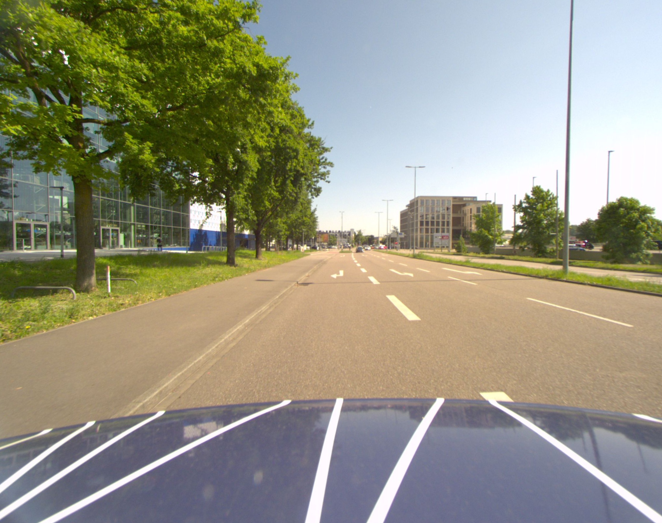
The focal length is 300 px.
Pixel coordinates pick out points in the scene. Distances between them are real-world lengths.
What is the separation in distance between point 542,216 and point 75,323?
156 feet

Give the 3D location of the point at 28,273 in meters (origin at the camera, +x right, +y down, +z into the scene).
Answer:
(-10.79, 0.40, 11.04)

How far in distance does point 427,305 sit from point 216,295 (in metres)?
6.61

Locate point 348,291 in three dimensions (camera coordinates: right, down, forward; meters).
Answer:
(0.69, 1.11, 11.05)

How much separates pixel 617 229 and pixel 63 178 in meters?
40.4

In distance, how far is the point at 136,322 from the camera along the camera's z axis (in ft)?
21.1

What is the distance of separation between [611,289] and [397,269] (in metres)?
11.6

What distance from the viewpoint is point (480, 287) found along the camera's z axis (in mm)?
11293

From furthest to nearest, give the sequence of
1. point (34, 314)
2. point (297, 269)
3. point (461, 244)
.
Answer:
point (461, 244), point (297, 269), point (34, 314)

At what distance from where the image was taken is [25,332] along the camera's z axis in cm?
531

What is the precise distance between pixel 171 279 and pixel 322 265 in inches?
622

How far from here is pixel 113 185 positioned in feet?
26.0

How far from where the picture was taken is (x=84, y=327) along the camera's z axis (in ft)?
19.4

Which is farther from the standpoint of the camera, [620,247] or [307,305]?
[620,247]

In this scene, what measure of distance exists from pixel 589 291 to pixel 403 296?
20.5 feet

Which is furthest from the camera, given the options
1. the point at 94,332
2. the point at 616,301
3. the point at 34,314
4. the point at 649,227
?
the point at 649,227

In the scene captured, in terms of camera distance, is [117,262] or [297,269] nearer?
[117,262]

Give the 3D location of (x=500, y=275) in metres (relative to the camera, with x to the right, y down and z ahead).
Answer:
(8.84, 0.70, 15.27)

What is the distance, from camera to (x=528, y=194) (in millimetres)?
42482

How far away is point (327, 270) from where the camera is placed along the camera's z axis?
21185mm

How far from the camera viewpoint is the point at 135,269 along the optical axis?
49.4 ft

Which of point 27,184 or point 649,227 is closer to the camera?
point 27,184

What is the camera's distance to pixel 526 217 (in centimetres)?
4072
